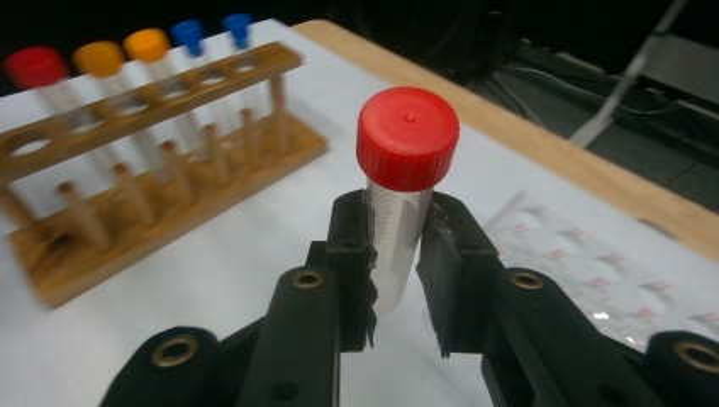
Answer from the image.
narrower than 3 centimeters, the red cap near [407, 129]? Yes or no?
yes

